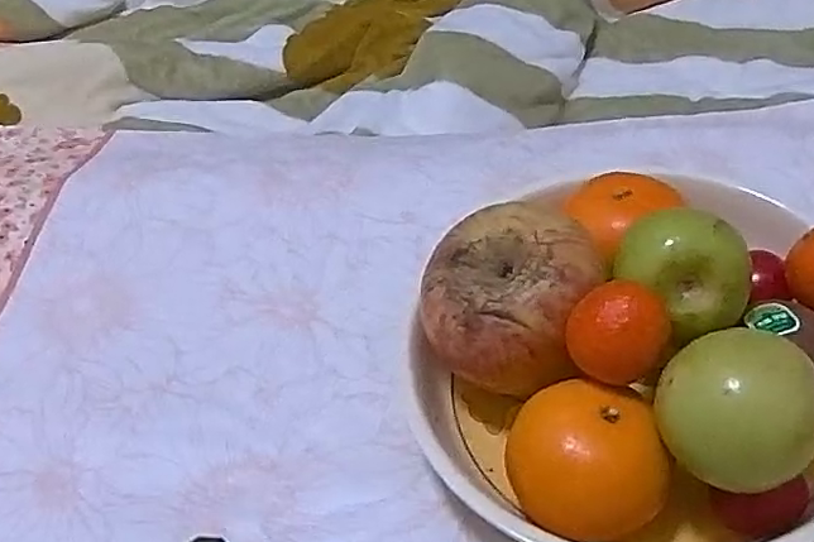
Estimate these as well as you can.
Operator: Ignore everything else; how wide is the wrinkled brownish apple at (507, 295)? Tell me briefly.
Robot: Side to side, the width of the wrinkled brownish apple at (507, 295) is about 5.9 cm.
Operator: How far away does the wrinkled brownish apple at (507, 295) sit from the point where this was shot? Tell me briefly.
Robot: The wrinkled brownish apple at (507, 295) appears at a camera distance of 33.7 cm.
